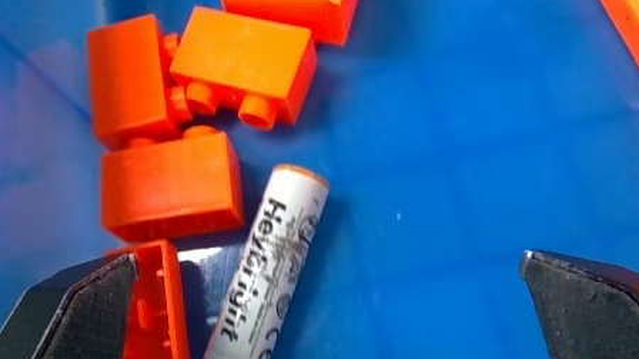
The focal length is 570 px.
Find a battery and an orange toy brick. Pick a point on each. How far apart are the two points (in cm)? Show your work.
Battery: at (254, 309), depth ≈ 12.3 cm
Orange toy brick: at (247, 64), depth ≈ 13.6 cm
Difference in the image plane ≈ 5.7 cm
Depth difference = 13.6 - 12.3 = 1.3 cm
Total distance = √(difference in the image plane² + depth difference²) = √(5.7² + 1.3²) = 5.8 cm
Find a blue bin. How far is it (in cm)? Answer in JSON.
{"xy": [485, 124], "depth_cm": 13.5}
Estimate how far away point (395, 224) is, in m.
0.132
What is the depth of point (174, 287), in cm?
12.8
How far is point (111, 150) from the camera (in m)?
0.141
